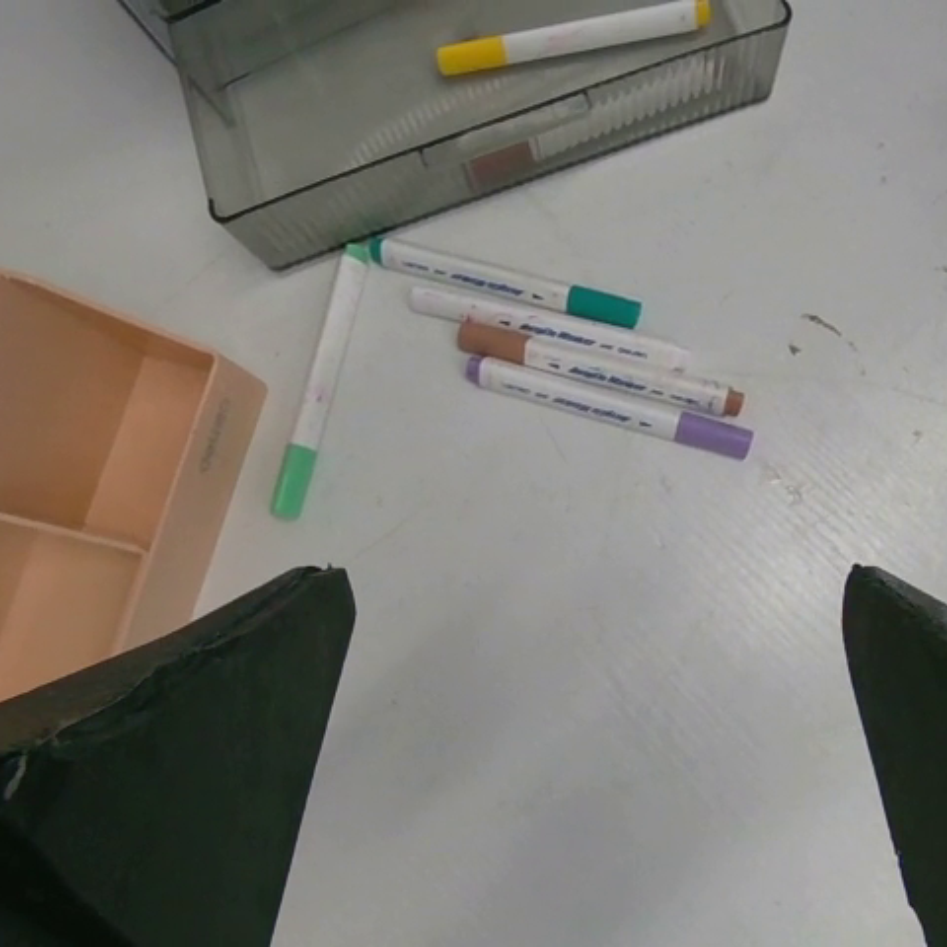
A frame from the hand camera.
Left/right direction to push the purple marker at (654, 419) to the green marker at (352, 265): left.
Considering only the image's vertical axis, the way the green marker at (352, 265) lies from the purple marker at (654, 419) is up.
